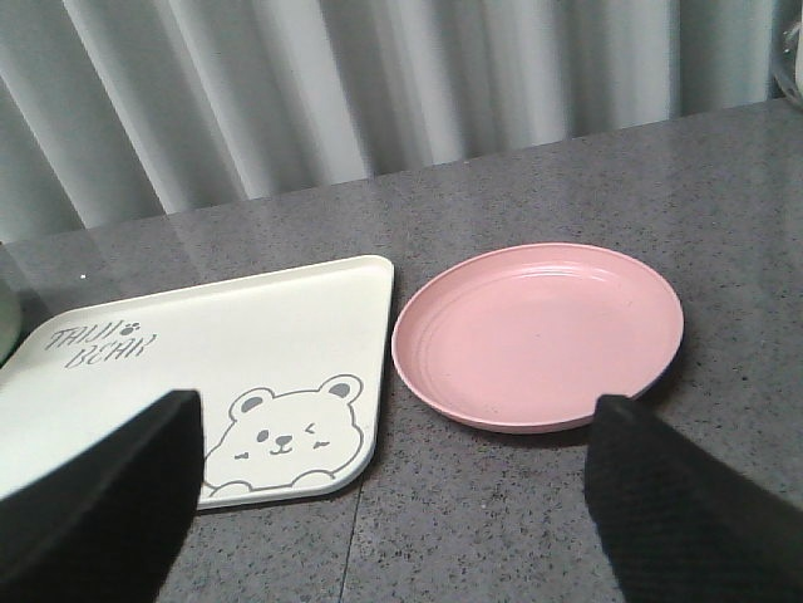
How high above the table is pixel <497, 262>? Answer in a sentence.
Pixel <497, 262> is 2.3 cm above the table.

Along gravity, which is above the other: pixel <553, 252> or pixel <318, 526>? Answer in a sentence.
The one that's higher is pixel <553, 252>.

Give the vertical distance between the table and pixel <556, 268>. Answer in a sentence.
Relative to the table, the height of pixel <556, 268> is 1.7 cm.

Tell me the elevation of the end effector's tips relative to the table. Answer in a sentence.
To bring its tips level with the table, the hand must descend 21.0 cm.

